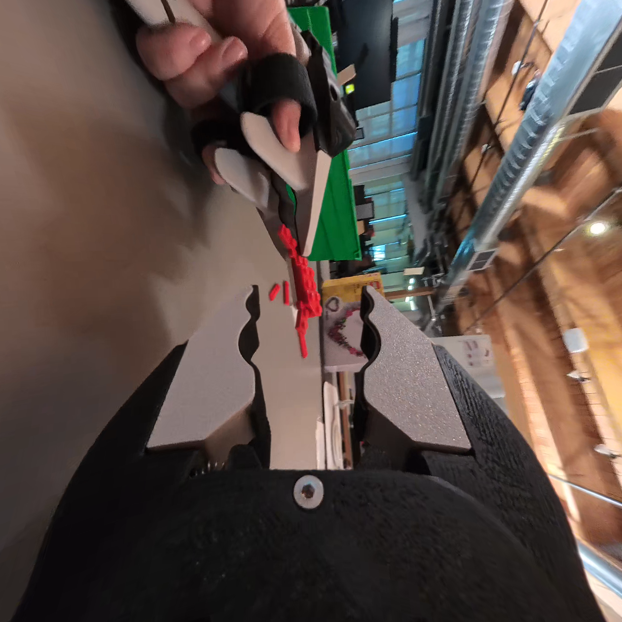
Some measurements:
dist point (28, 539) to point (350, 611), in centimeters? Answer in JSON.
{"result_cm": 10.4}
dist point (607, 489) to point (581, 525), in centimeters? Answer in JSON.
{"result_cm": 54.3}
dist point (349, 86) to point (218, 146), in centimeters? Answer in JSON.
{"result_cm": 623.8}
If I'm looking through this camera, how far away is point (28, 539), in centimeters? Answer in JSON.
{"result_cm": 7.9}
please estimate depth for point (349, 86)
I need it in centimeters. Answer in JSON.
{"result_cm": 482.8}
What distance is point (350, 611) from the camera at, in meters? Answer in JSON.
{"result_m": 0.037}
